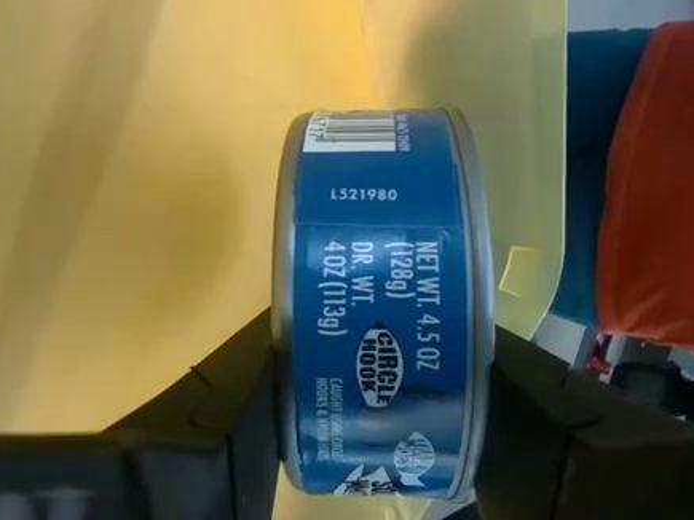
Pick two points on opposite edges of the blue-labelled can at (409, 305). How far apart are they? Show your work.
True size ≈ 3.3 cm
Edges: (273, 305), (493, 305)
Apparent size = 493 − 273 = 220 px
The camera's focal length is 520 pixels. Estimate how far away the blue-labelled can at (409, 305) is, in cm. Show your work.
Depth = focal length × true size / apparent size = 520 × 3.3 / 220 = 7.8 cm
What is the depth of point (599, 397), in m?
0.07
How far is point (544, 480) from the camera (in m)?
0.06
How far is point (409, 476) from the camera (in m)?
0.08
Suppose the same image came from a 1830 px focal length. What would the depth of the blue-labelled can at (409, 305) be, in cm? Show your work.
Depth = focal length × true size / apparent size = 1830 × 3.3 / 220 = 27.4 cm
